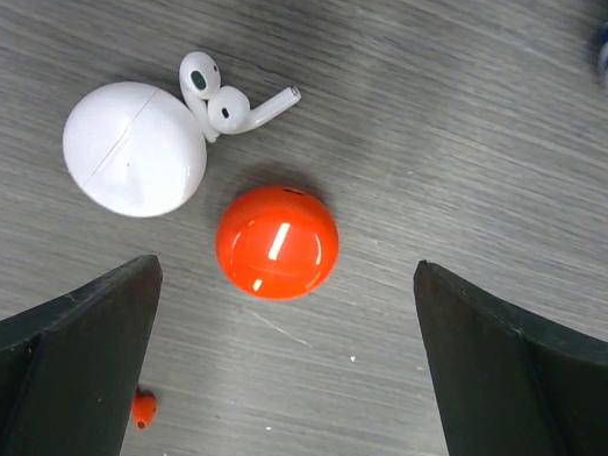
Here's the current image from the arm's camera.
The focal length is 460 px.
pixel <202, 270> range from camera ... 20.3 centimeters.
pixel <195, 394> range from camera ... 24.9 centimeters.
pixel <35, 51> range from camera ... 15.1 centimeters.
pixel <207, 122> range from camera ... 15.9 centimeters.
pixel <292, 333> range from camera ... 22.6 centimeters.
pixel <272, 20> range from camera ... 14.9 centimeters.
